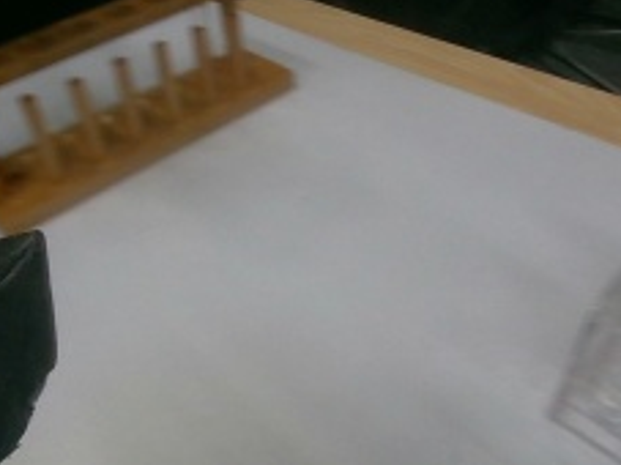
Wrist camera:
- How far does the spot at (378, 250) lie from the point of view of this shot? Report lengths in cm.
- 33.1 cm.
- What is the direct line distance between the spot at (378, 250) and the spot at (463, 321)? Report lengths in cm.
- 6.2 cm or so.
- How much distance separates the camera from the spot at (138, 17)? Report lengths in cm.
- That's 37.8 cm.
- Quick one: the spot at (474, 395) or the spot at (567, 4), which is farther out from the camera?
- The spot at (567, 4) is the farther one.
